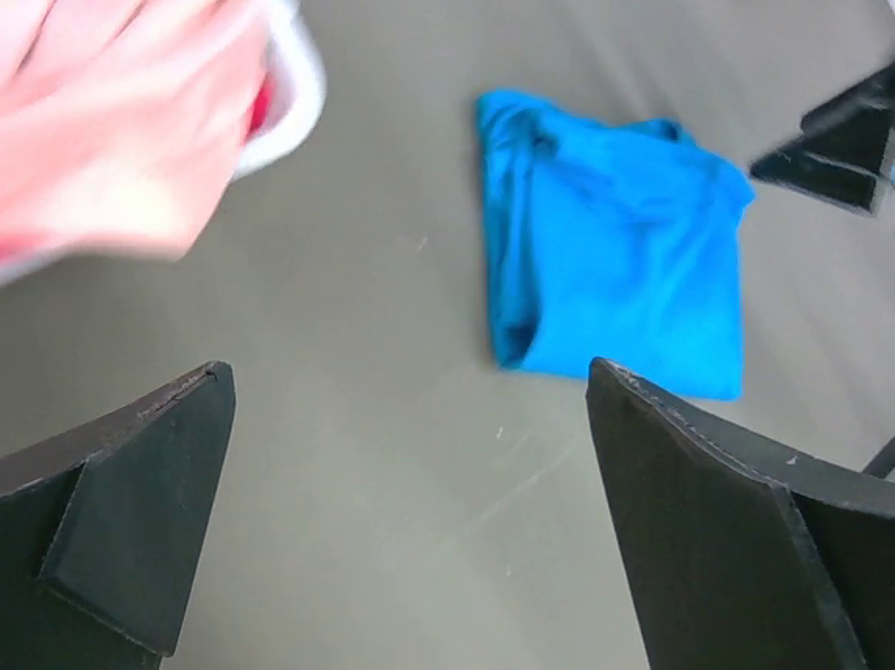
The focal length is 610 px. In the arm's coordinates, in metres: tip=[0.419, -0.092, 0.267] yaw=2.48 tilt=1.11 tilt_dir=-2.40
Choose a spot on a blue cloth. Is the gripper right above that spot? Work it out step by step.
Blue cloth: at (611, 222)
Spot straight below the gripper: (283, 408)
Offset right in the image ≈ 0.232 m
Offset up in the image ≈ 0.139 m
Image right, in the arm's axes = (cos(yaw), sin(yaw)) = (cos(2.48), sin(2.48)) = (-0.789, 0.614)
Image up, in the arm's axes = (-sin(yaw), cos(yaw)) = (-0.614, -0.789)
Move = offset right * image right + offset up * image up = 0.232 * (-0.789, 0.614) + 0.139 * (-0.614, -0.789) = (-0.268, 0.033) m
Target = tip + move = (0.419, -0.092) + (-0.268, 0.033) = (0.151, -0.059) m
Distance to move = sqrt((-0.268)^2 + 0.033^2) = 0.270 m
Lined up (within 0.02 m)? 0.270 >= 0.02, so no
